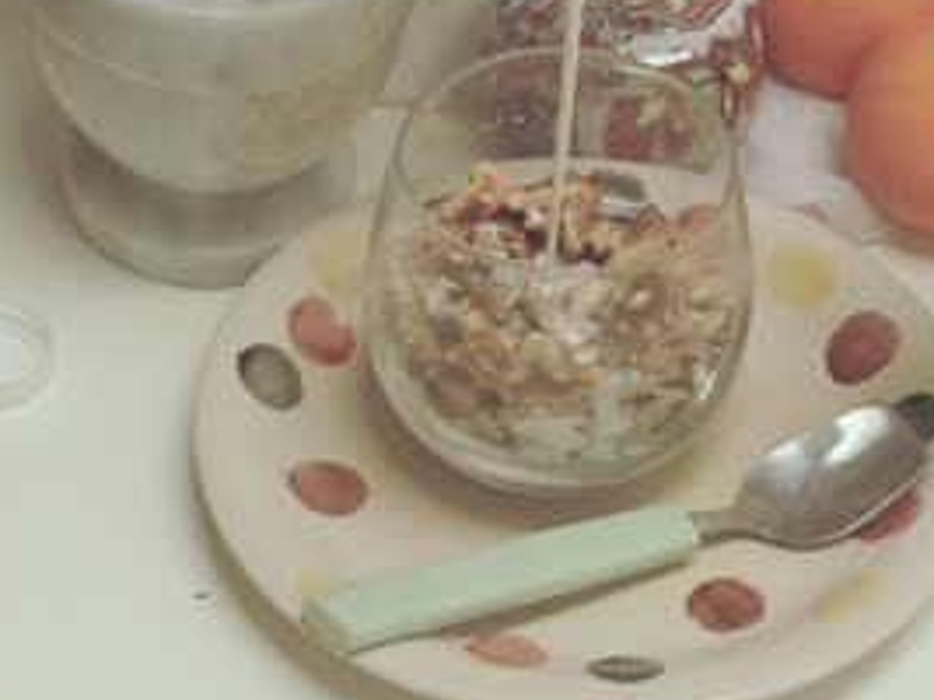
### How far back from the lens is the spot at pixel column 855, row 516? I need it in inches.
Relative to the camera, the spot at pixel column 855, row 516 sits at a depth of 38.9 in.

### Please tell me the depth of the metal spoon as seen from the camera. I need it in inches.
The distance between the camera and the metal spoon comes out to 38.4 in.

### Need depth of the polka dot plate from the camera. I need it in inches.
In camera coordinates, the polka dot plate has a depth of 38.1 in.

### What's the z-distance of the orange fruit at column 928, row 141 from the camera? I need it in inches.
The orange fruit at column 928, row 141 is at a depth of 41.7 in.

